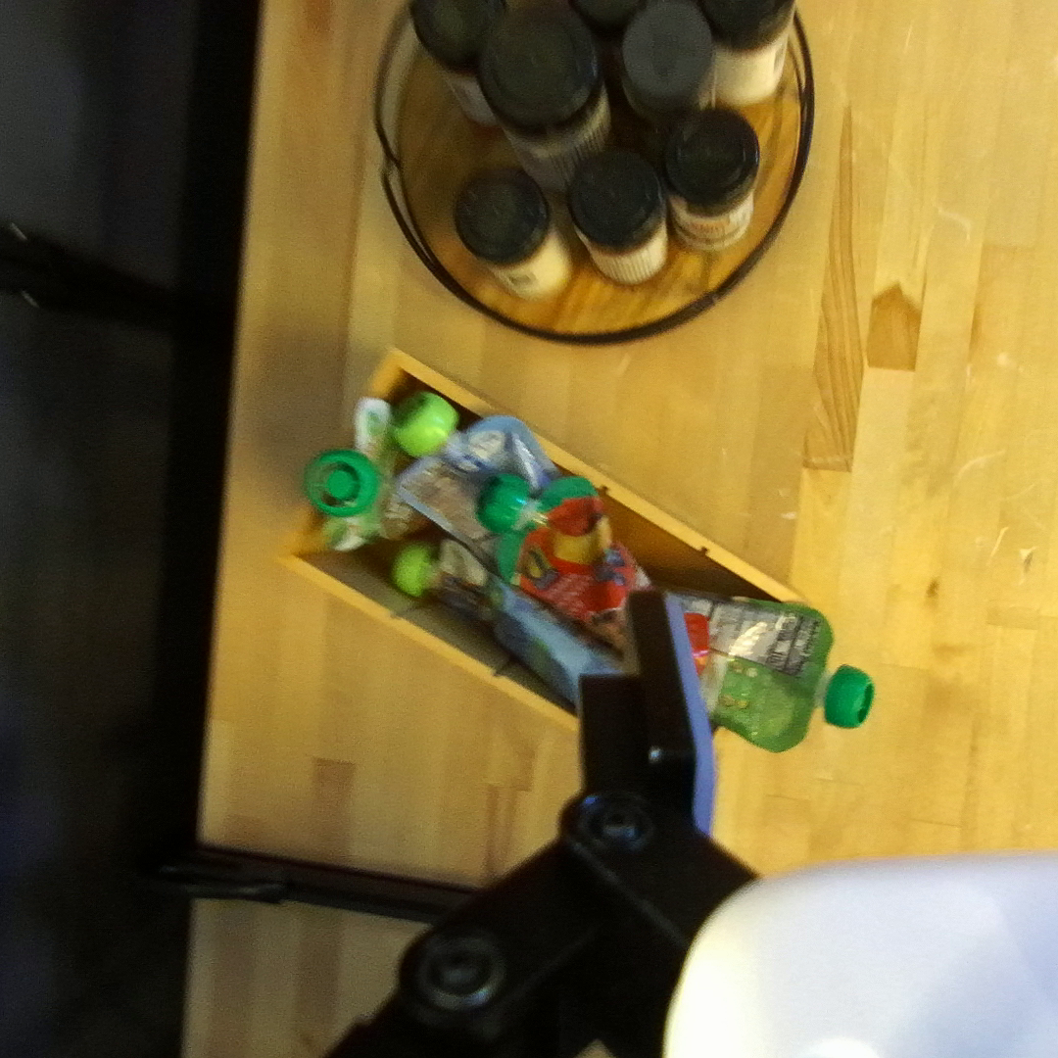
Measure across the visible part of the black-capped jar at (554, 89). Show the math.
True size ≈ 5.1 cm
Edges: (498, 120), (601, 65)
Size in pixels = √((601 − 498)² + (120 − 65)²) = 117 px
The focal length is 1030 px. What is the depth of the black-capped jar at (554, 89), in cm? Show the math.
Distance from the camera = focal length × true size / size in pixels = 1030 × 5.1 / 117 = 44.9 cm
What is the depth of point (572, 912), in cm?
10.1
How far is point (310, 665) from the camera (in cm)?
66.0
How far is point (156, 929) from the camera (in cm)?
88.8
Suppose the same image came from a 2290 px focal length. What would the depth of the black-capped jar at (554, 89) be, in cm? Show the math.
Distance from the camera = focal length × true size / size in pixels = 2290 × 5.1 / 117 = 99.8 cm
